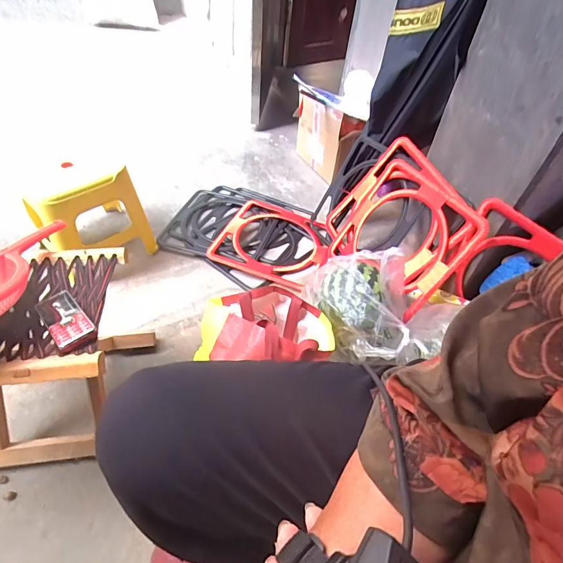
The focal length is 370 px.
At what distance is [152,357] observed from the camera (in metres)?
0.871

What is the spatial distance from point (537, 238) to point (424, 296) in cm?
25.0

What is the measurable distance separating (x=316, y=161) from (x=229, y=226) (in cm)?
52.5

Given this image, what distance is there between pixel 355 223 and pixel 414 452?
873 mm

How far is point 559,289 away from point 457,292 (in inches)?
33.19

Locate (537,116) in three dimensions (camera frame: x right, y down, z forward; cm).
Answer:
(45.5, -29.4, 68.3)

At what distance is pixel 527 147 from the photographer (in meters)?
0.718

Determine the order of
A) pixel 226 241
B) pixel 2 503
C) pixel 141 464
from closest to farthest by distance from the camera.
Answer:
pixel 141 464, pixel 2 503, pixel 226 241

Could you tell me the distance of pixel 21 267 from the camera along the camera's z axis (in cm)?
55.9

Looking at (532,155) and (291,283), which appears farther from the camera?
(291,283)

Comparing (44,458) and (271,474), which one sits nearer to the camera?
(271,474)

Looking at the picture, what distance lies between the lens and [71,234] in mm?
942

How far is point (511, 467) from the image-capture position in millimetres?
180

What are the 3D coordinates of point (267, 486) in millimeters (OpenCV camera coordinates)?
(-11, 161, 289)

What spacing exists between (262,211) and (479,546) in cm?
112.5

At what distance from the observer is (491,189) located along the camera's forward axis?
800mm

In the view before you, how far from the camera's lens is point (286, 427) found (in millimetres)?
295

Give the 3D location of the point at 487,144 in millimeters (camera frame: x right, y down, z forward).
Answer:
(420, -280, 781)

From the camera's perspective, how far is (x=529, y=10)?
658 mm

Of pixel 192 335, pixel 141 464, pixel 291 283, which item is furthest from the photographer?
pixel 291 283

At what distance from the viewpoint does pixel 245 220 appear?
3.997 feet

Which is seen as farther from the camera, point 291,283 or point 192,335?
point 291,283

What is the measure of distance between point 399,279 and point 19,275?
0.705m
